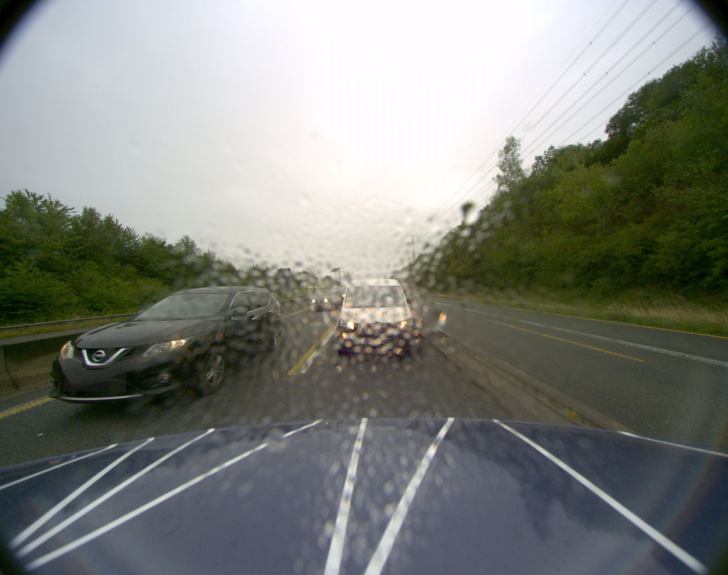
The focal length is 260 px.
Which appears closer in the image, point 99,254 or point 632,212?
point 632,212

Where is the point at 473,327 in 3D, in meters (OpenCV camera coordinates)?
(4.19, 1.42, 9.87)

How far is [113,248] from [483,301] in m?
43.9

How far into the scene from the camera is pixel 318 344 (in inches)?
308

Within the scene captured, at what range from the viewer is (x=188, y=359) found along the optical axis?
133 inches

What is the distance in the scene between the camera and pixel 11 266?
2469cm

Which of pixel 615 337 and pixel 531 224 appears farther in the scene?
pixel 531 224

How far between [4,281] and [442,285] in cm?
4807

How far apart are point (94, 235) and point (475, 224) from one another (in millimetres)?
57321

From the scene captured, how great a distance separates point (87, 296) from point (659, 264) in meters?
44.1

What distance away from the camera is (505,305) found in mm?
17603

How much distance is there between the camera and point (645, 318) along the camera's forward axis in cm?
932

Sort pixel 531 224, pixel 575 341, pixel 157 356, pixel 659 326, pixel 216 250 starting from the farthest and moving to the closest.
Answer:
pixel 216 250
pixel 531 224
pixel 659 326
pixel 575 341
pixel 157 356

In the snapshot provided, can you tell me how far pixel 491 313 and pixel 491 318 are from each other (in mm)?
2309

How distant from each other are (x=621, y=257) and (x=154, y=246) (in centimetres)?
5338

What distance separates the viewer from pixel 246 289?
6531 cm

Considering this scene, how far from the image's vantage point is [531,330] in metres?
8.90

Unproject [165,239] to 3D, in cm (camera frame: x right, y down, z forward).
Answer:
(-3334, -839, 4249)

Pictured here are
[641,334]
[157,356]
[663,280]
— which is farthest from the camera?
[663,280]

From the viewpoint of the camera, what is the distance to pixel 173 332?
3983 millimetres

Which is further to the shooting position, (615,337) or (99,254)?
(99,254)

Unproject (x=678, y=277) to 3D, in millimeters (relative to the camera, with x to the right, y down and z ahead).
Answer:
(13597, -542, 11116)

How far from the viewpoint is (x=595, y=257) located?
47.5 ft
